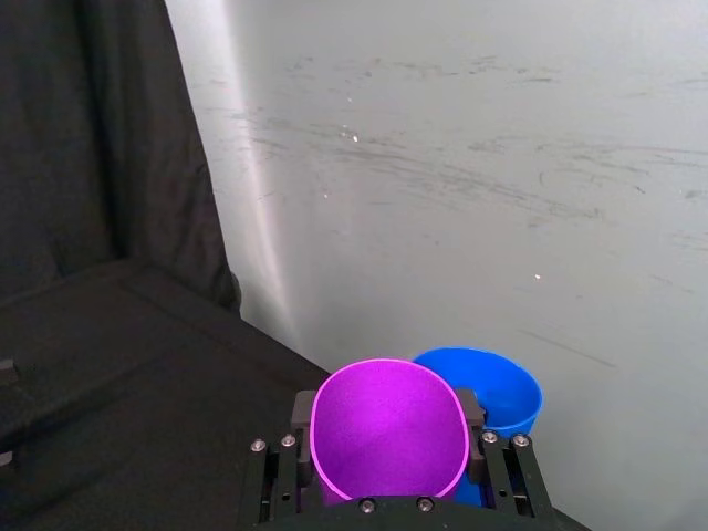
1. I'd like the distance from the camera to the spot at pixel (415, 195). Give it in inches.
~25.9 in.
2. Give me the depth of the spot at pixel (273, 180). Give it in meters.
~0.912 m.
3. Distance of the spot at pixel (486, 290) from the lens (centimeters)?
~63.1 cm.
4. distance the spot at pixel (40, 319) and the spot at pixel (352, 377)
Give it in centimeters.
~62.8 cm.
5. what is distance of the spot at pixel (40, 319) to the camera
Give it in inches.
~24.0 in.
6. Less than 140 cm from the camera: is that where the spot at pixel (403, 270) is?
Yes.
